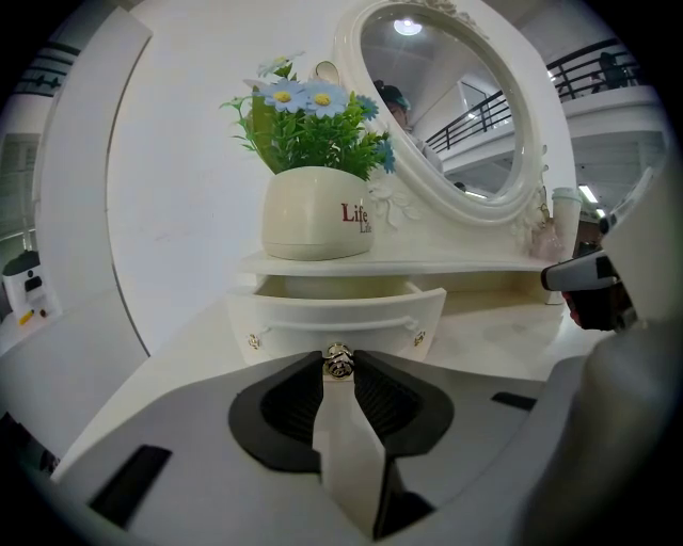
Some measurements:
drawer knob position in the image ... [338, 362]
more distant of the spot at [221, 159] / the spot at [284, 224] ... the spot at [221, 159]
